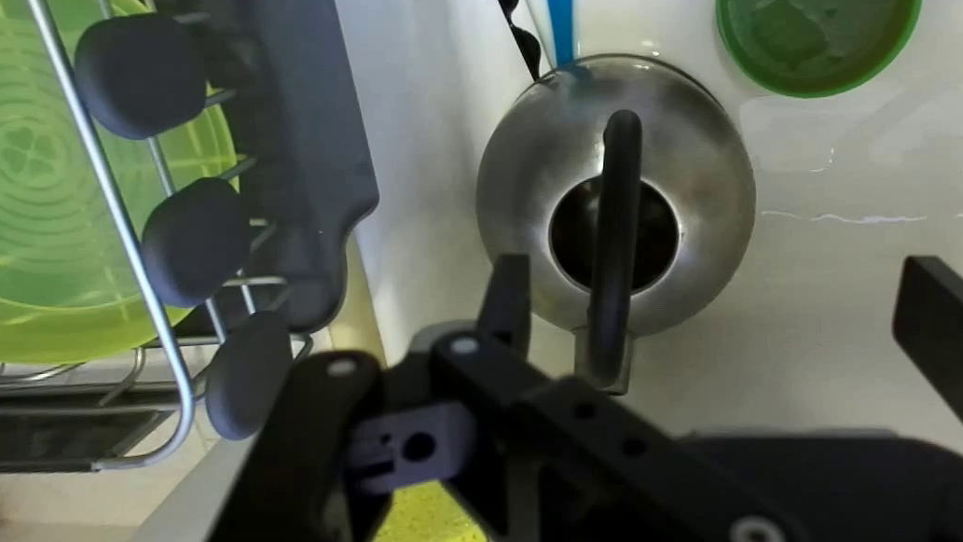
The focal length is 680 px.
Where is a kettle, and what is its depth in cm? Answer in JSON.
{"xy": [616, 179], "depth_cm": 30.2}
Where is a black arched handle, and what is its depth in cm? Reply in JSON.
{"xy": [608, 314], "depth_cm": 29.6}
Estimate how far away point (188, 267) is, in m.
0.239
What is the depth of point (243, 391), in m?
0.257
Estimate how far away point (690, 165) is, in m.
0.395
